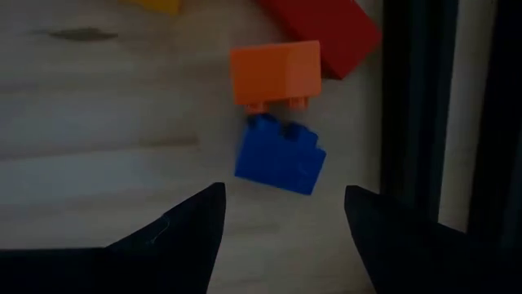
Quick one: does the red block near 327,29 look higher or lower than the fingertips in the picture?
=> Higher
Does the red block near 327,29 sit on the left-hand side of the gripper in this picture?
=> No
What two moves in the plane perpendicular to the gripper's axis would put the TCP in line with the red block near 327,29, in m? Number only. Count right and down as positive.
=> [0.015, -0.063]
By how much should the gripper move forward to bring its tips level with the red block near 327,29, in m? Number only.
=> 0.019
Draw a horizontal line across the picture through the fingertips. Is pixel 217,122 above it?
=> Yes
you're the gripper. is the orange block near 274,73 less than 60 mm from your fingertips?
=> Yes
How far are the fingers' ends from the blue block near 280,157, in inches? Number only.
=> 0.7
